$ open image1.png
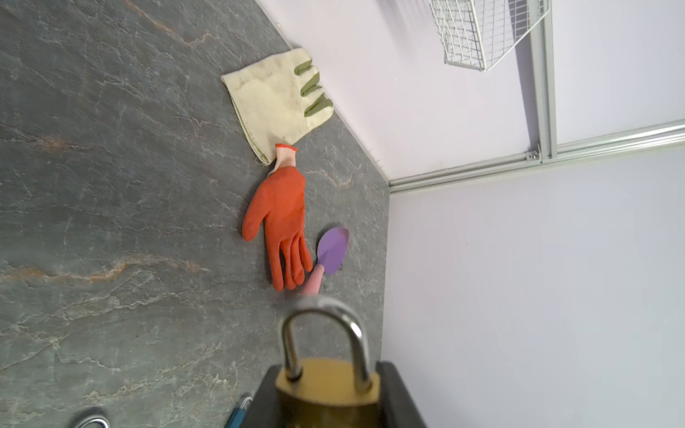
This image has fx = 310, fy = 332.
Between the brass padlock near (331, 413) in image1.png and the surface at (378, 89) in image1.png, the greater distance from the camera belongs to the surface at (378, 89) in image1.png.
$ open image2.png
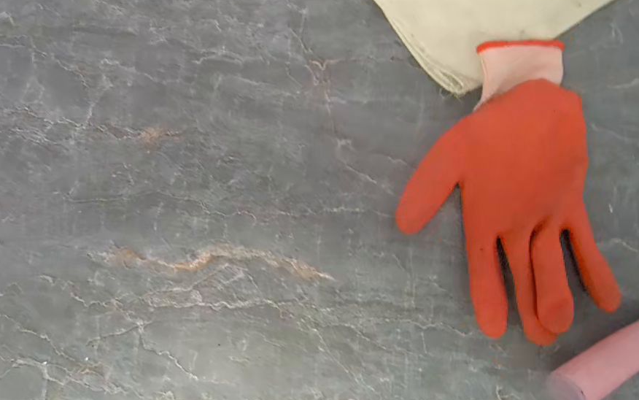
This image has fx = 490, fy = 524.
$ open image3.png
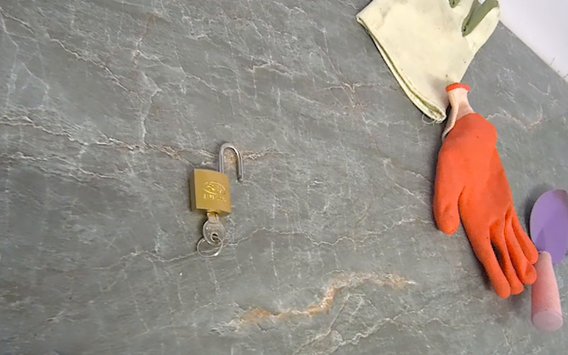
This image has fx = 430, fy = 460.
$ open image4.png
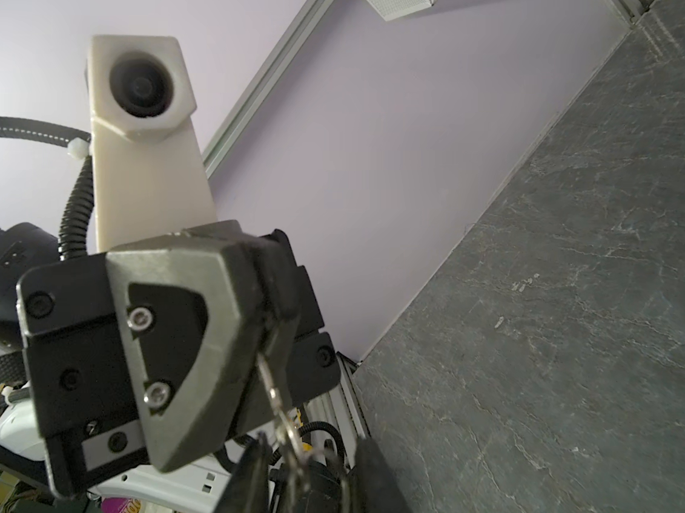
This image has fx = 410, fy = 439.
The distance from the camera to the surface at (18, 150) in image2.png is 391 mm.
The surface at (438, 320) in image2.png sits 367 mm from the camera.
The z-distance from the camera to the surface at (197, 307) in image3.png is 243 mm.
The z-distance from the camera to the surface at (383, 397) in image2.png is 349 mm.
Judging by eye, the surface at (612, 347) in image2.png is 343 mm from the camera.
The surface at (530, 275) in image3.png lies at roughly 424 mm from the camera.
